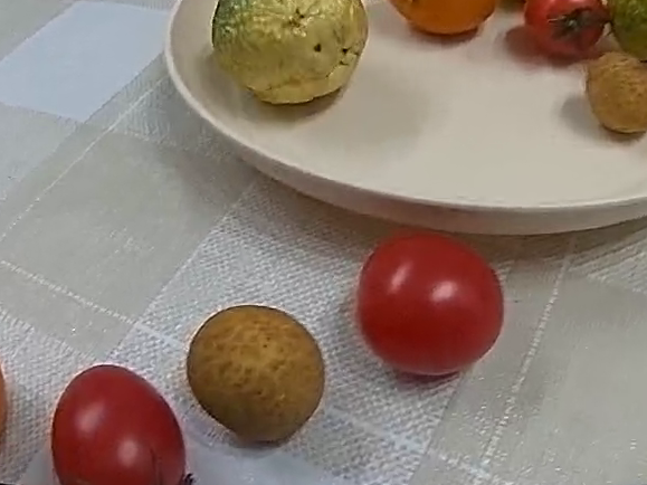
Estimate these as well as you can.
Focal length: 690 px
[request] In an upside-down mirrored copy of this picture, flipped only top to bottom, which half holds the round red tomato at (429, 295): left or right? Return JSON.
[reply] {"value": "right"}
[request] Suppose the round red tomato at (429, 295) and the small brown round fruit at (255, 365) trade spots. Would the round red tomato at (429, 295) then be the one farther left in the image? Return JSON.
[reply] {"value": "yes"}
